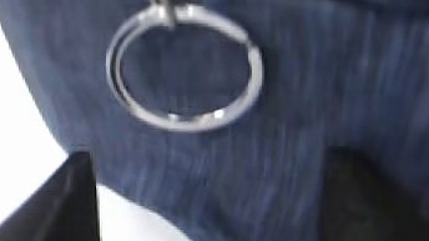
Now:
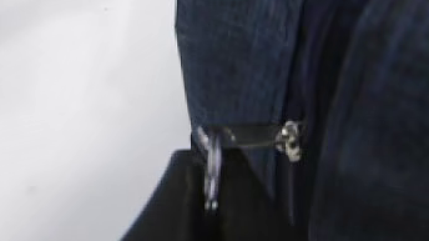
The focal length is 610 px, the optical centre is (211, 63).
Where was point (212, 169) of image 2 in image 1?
on the gripper
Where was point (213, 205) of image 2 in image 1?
on the gripper
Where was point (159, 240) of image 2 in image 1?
on the gripper
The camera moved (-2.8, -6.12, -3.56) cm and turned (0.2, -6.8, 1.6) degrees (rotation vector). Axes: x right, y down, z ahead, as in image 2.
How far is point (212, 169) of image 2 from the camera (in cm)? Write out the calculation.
Match in image 1: it moves with the camera, so can't triangulate
Depth by eye ~ 10.8 cm
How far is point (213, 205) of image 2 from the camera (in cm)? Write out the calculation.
Match in image 1: it moves with the camera, so can't triangulate
Depth by eye ~ 10.2 cm
